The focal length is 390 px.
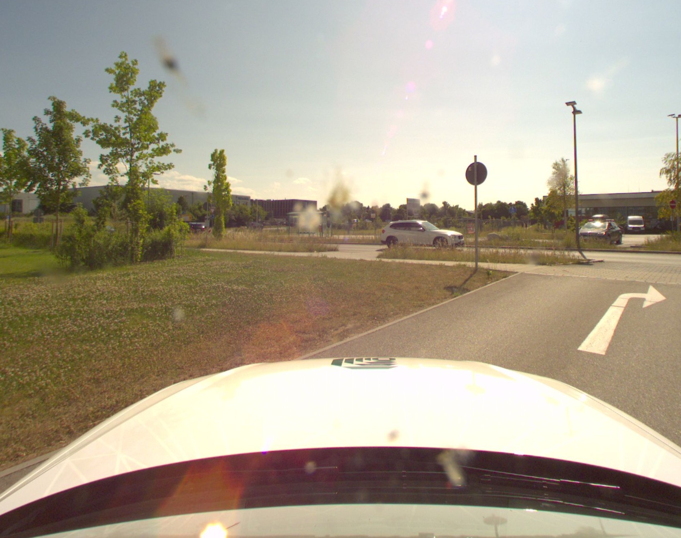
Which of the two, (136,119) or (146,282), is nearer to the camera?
(146,282)

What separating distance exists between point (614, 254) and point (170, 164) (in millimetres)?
18184

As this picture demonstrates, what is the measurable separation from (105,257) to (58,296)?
4612 millimetres

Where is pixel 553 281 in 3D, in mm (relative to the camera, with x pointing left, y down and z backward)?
(-4535, 239, -8291)

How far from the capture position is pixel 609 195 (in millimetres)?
61604

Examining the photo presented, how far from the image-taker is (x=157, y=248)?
1306cm

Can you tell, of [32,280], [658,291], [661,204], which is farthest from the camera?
[661,204]

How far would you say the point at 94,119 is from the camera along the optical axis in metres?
12.5

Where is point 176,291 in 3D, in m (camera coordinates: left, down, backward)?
(2.90, 0.34, -7.29)

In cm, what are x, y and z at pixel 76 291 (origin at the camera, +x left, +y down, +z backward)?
(468, 35, -738)

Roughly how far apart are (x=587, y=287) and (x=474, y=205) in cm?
324

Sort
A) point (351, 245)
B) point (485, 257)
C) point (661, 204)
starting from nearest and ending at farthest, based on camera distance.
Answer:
point (485, 257)
point (351, 245)
point (661, 204)

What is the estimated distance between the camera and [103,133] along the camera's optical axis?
1229cm

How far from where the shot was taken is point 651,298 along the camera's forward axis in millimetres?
6517

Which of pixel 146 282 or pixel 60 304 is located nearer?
pixel 60 304

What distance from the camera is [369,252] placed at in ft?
61.6

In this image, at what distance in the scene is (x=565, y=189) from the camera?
31.6 metres

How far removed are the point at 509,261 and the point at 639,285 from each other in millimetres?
5269

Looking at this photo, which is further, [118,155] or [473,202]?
[118,155]

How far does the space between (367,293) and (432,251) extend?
27.8ft

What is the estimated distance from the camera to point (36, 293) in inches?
284

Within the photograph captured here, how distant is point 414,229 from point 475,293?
1325 cm

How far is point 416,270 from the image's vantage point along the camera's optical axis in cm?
1032
